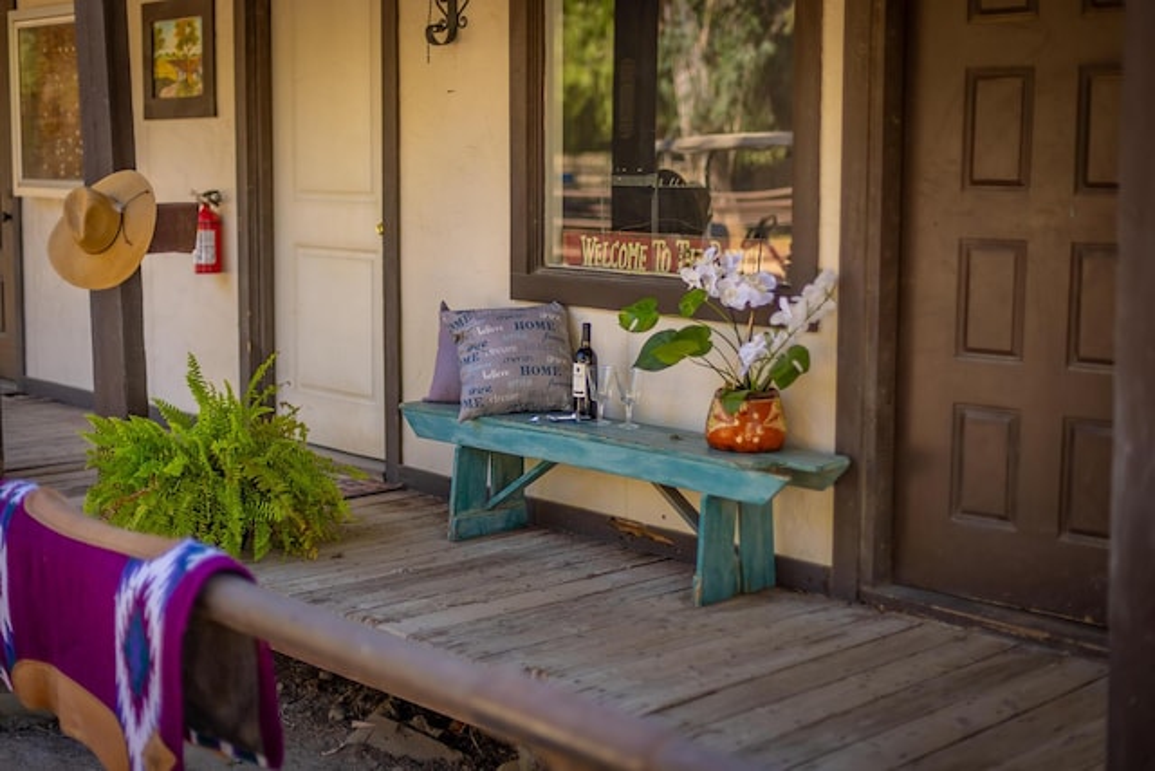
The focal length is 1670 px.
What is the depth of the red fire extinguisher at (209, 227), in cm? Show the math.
Edges: (208, 190), (207, 274)
Physical size: about 40.3 cm
Size in pixels = sqrt((208 - 207)^2 + (274 - 190)^2) = 84 px
Depth = focal length * physical size / size in pixels = 1670 * 40.3 / 84 = 801.2 cm
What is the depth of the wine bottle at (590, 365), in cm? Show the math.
Edges: (585, 322), (585, 419)
Physical size: about 34.8 cm
Size in pixels = 419 - 322 = 97 px
Depth = focal length * physical size / size in pixels = 1670 * 34.8 / 97 = 599.1 cm
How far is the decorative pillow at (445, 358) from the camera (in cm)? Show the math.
Edges: (445, 302), (430, 402)
Physical size: about 38.2 cm
Size in pixels = sqrt((445 - 430)^2 + (402 - 302)^2) = 101 px
Depth = focal length * physical size / size in pixels = 1670 * 38.2 / 101 = 631.6 cm
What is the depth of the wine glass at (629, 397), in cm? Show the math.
Edges: (629, 367), (635, 428)
Physical size: about 21.6 cm
Size in pixels = sqrt((635 - 629)^2 + (428 - 367)^2) = 61 px
Depth = focal length * physical size / size in pixels = 1670 * 21.6 / 61 = 591.3 cm
